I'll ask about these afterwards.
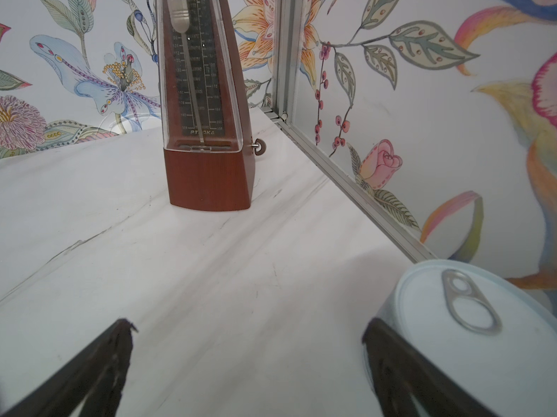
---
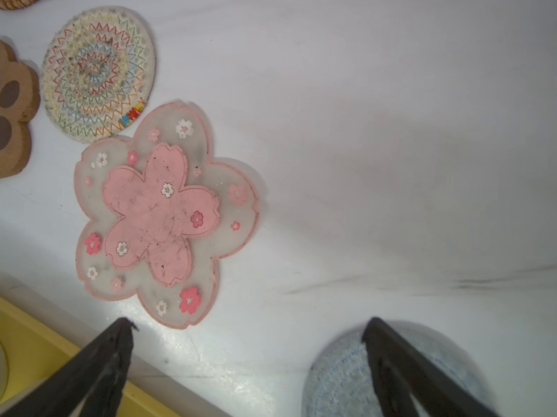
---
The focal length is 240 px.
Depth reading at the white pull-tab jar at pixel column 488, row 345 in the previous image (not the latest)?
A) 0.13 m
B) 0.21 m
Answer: A
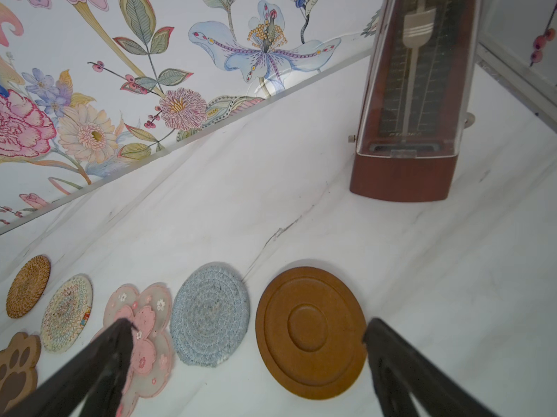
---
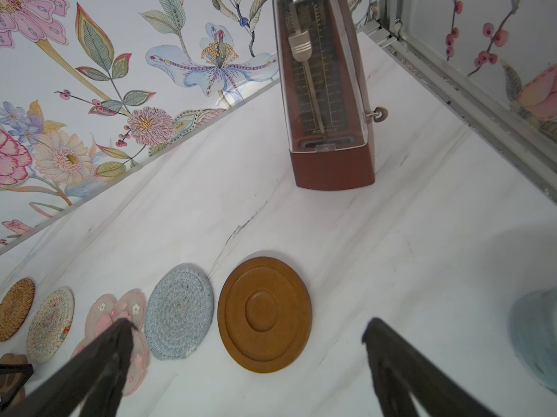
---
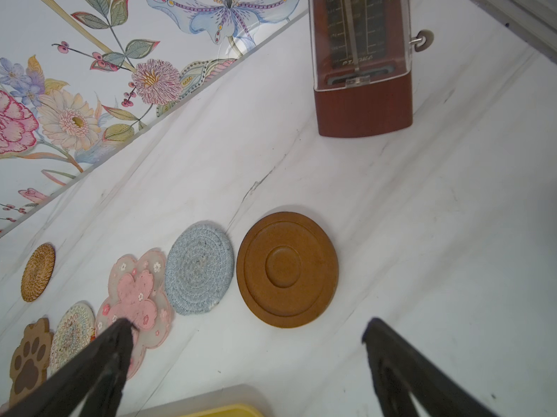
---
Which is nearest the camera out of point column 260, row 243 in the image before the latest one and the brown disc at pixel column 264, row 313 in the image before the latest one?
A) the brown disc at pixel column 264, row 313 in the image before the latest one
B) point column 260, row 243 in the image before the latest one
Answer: A
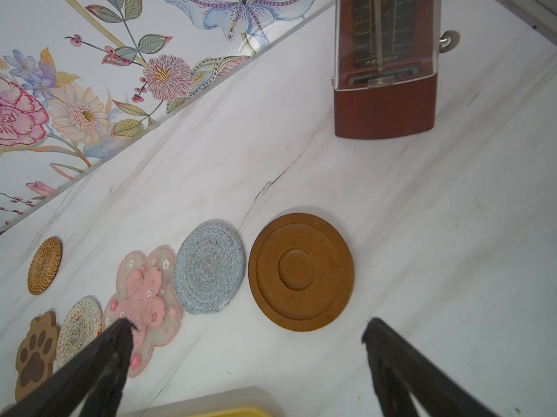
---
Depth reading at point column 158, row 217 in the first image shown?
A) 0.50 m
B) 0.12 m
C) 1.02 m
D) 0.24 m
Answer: D
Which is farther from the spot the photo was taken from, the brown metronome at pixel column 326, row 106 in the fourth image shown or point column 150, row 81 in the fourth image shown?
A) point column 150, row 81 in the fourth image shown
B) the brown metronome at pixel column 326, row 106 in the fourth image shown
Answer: A
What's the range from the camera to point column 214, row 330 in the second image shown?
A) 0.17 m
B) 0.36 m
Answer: A
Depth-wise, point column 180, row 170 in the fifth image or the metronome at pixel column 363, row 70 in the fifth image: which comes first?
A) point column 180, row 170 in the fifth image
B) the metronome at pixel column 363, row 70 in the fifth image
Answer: B
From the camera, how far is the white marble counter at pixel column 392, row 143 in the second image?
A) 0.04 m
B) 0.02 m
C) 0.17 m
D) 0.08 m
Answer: C
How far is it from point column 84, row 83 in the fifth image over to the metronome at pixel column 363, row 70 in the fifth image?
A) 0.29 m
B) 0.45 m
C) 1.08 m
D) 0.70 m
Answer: B
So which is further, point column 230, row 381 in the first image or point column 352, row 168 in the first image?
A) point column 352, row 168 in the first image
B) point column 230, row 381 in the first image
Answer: A
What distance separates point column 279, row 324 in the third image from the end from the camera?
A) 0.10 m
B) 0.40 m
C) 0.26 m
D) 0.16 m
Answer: C
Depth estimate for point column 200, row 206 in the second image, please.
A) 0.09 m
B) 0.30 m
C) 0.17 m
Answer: C
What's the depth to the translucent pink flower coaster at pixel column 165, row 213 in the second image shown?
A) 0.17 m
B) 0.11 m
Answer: A
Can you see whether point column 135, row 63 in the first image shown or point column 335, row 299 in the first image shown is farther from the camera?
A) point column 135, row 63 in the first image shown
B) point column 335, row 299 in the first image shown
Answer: A
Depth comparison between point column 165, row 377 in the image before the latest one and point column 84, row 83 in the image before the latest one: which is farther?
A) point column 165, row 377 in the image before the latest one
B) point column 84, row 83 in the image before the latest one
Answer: B
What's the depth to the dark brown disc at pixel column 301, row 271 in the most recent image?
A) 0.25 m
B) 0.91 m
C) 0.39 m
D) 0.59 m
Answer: A
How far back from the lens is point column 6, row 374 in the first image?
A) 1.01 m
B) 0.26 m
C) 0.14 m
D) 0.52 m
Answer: C
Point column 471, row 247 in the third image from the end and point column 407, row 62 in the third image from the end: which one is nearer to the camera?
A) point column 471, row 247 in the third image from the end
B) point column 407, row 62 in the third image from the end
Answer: A
